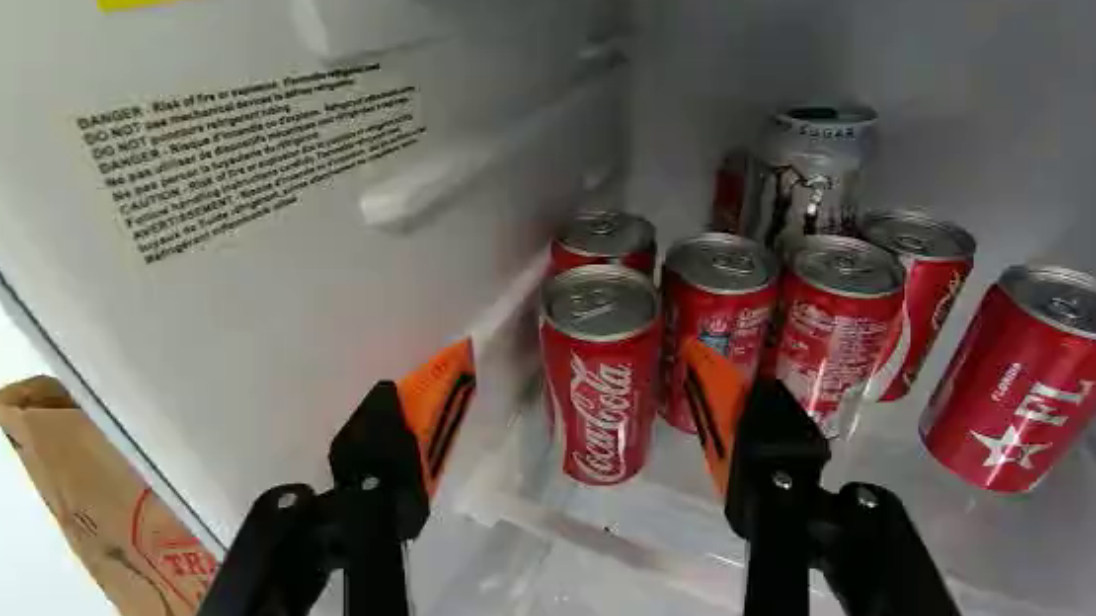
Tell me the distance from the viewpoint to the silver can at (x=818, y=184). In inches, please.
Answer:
10.0 in.
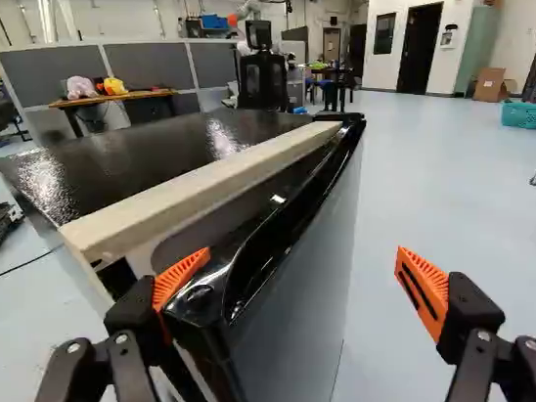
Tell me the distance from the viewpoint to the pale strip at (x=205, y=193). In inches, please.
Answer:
8.9 in.
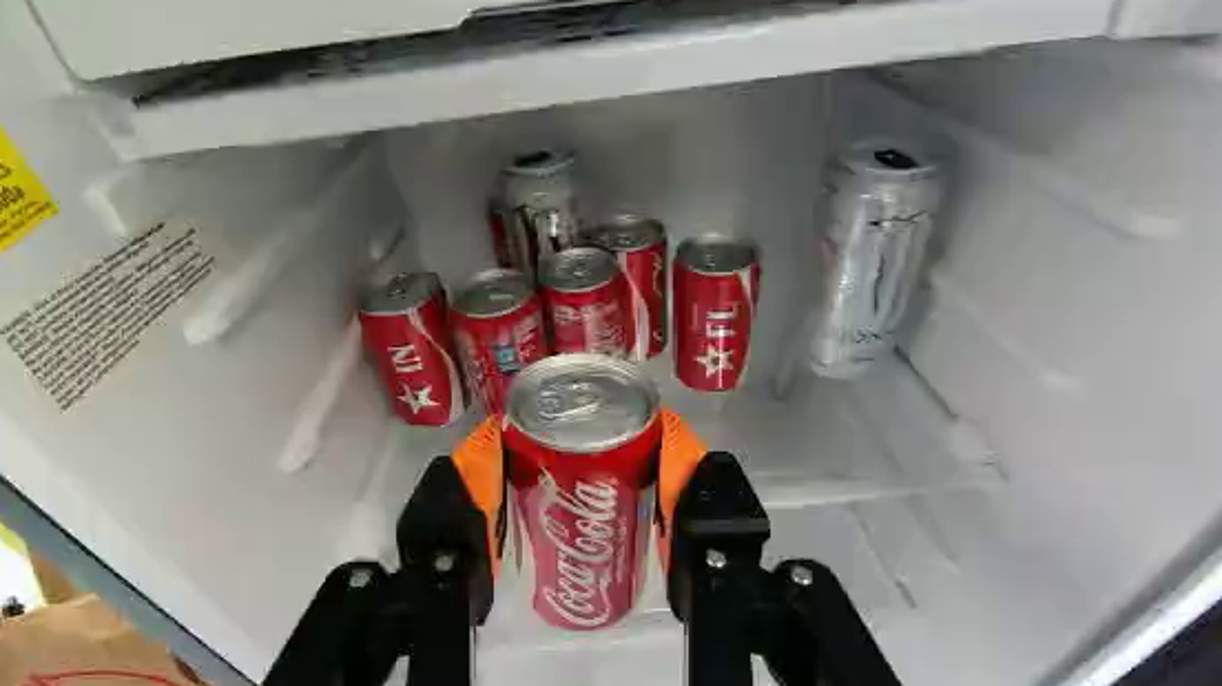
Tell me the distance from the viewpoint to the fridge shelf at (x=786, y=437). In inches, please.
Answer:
21.0 in.
